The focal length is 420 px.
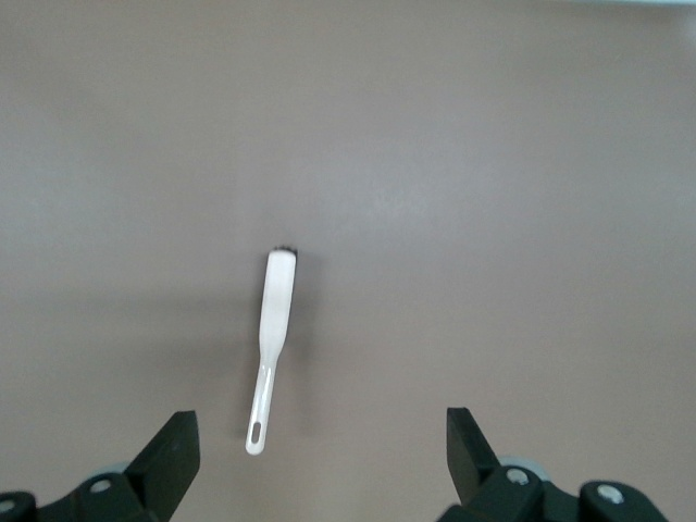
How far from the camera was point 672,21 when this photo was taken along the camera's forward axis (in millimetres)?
635

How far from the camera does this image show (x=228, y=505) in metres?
0.66

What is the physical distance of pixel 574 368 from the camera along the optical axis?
66.6 cm

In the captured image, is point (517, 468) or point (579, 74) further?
point (579, 74)

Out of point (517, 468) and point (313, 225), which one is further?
point (313, 225)

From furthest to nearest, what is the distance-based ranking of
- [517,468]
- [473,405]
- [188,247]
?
[473,405] → [188,247] → [517,468]

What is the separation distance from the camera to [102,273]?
61.8 centimetres

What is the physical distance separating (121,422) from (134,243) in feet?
0.90

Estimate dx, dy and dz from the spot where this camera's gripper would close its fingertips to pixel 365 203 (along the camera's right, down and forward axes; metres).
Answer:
(0.033, -0.148, 0.467)

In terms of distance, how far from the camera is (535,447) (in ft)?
2.21

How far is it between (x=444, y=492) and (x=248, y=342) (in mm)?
394

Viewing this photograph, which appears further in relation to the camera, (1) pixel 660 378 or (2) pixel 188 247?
(1) pixel 660 378

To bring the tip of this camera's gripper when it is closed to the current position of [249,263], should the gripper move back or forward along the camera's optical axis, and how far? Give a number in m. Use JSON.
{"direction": "forward", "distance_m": 0.465}

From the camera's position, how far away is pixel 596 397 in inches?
26.46

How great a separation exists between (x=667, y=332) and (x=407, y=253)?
0.44 meters

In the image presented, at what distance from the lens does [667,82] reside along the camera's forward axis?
2.103ft

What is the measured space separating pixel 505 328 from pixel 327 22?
53.2 centimetres

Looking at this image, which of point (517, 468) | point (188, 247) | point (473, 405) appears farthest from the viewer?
point (473, 405)

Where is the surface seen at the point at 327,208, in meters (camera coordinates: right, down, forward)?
(-0.034, -0.081, 0.629)

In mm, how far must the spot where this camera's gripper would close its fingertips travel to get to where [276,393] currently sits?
512

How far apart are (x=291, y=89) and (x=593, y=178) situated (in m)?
0.48

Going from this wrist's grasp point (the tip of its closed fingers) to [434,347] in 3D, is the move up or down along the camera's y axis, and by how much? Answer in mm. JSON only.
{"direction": "down", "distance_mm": 72}

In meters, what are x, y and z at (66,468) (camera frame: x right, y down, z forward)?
(-0.433, 0.313, 0.635)

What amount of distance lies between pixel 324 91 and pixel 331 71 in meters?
0.03

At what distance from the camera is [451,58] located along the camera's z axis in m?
0.62

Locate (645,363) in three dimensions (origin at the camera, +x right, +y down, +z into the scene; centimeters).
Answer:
(47.5, 16.3, 67.2)

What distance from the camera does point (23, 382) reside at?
62.3 centimetres
